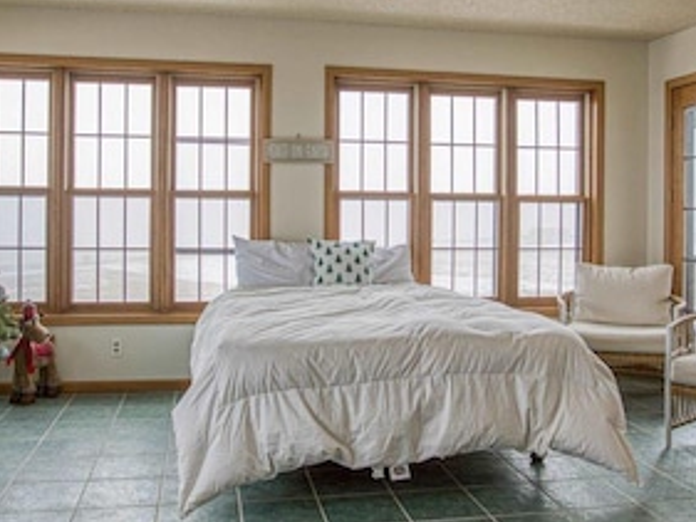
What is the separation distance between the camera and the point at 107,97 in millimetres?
5592

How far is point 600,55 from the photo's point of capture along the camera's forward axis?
613cm

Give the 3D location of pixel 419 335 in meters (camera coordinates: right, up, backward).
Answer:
(0.30, -0.31, -3.31)

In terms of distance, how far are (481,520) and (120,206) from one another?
3.59m

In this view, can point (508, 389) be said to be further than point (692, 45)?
No

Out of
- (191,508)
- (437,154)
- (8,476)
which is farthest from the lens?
(437,154)

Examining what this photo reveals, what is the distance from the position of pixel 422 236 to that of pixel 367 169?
0.66 meters

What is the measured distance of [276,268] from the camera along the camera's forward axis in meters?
5.28

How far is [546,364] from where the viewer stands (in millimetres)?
3335

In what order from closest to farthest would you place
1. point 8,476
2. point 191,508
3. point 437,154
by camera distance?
point 191,508, point 8,476, point 437,154

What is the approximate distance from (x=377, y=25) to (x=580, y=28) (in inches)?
60.2

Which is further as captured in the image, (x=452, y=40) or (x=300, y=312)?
(x=452, y=40)

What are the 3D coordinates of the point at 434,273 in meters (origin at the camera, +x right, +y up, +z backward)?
(0.67, -0.09, -6.08)

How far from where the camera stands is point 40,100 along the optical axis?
5527mm

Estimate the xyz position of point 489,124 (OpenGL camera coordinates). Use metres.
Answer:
(1.12, 1.09, -6.15)

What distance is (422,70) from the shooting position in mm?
5842

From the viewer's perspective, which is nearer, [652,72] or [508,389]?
[508,389]

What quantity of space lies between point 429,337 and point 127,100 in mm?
3360

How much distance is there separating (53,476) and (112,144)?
106 inches

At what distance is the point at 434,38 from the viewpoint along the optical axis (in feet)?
19.2

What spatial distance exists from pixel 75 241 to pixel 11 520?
9.15 feet

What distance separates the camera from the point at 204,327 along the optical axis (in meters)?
4.21

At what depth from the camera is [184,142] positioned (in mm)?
5689
